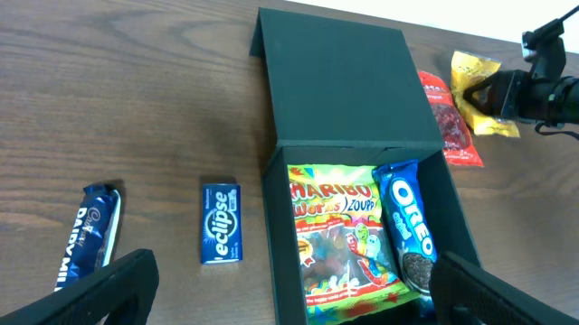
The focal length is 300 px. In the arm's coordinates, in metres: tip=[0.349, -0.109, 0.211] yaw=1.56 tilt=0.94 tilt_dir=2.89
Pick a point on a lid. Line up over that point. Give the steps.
Lid: pixel (348, 97)
Where the gripper would land: (220, 290)
Error right in the image ≈ 0.108 m
Error up in the image ≈ 0.193 m
Image right, in the arm's axes = (cos(yaw), sin(yaw)) = (cos(1.56), sin(1.56)) = (0.011, 1.000)
Image up, in the arm's axes = (-sin(yaw), cos(yaw)) = (-1.000, 0.011)
Move = error right × image right + error up × image up = 0.108 × (0.011, 1.000) + 0.193 × (-1.000, 0.011) = (-0.192, 0.110) m
New position = tip + move = (0.349, -0.109) + (-0.192, 0.110) = (0.157, 0.001) m
Length of the move = √((-0.192)² + 0.110²) = 0.221 m
Lined up before the move (within 0.02 m)? 0.221 ≥ 0.02, so no
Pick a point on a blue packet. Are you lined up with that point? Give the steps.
Blue packet: pixel (394, 175)
Where the gripper would land: (220, 290)
Error right in the image ≈ 0.185 m
Error up in the image ≈ 0.127 m
Image right, in the arm's axes = (cos(yaw), sin(yaw)) = (cos(1.56), sin(1.56)) = (0.011, 1.000)
Image up, in the arm's axes = (-sin(yaw), cos(yaw)) = (-1.000, 0.011)
Move = error right × image right + error up × image up = 0.185 × (0.011, 1.000) + 0.127 × (-1.000, 0.011) = (-0.125, 0.186) m
New position = tip + move = (0.349, -0.109) + (-0.125, 0.186) = (0.224, 0.077) m
Length of the move = √((-0.125)² + 0.186²) = 0.224 m
Lined up (within 0.02 m)? 0.224 ≥ 0.02, so no
